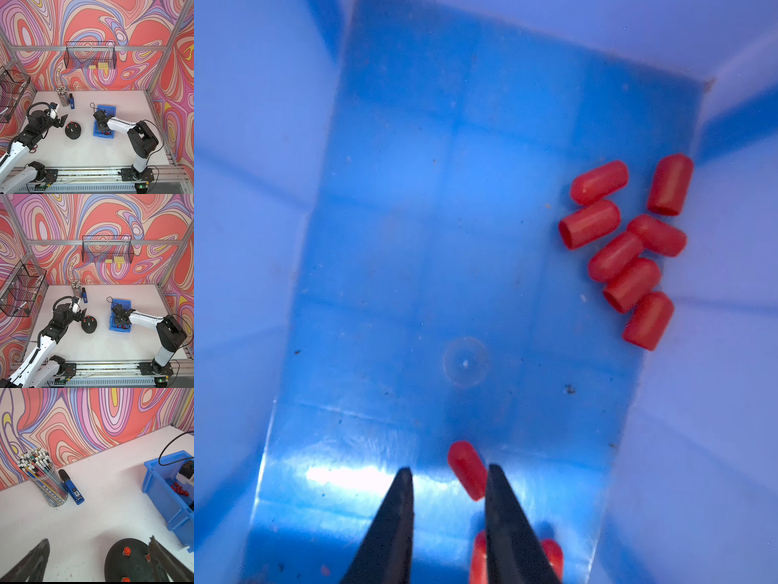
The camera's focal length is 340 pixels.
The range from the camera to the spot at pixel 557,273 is 0.125 m.
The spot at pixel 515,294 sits 0.123 m from the camera.
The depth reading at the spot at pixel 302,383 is 0.114 m.
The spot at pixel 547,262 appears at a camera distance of 0.124 m.
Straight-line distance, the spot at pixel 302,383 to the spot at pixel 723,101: 0.169 m.
